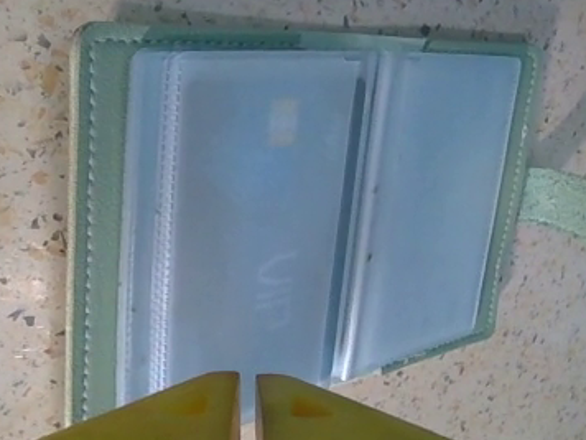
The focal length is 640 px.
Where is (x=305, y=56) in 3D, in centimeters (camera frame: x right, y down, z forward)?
(0.3, -3.8, 14.6)

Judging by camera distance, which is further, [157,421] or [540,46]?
[540,46]

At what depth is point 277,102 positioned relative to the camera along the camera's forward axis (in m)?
0.144

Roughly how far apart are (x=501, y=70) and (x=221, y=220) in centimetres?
10.5

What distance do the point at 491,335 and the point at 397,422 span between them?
0.175 meters

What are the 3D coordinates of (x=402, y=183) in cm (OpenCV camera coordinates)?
(3.1, -1.1, 18.4)

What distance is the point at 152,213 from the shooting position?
0.438ft

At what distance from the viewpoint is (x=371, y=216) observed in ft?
0.588

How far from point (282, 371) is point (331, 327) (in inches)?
0.74

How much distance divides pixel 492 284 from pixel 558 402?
114 millimetres

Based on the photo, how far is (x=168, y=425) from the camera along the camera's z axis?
75 millimetres

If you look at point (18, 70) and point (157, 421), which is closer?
point (157, 421)

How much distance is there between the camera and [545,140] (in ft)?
0.786

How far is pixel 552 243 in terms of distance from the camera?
26.4 centimetres

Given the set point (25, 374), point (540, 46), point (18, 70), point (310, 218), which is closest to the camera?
point (18, 70)

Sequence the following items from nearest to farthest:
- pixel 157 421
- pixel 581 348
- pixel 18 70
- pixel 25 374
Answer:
pixel 157 421
pixel 18 70
pixel 25 374
pixel 581 348

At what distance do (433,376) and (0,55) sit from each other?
0.185m

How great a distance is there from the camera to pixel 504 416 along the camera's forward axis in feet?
0.926

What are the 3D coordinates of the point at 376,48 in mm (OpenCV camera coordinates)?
(21, -44, 164)

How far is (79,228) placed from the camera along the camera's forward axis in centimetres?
12.6

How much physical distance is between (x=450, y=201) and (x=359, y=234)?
1.53 inches

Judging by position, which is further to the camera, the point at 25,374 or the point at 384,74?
the point at 384,74

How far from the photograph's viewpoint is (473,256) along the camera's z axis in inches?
8.57
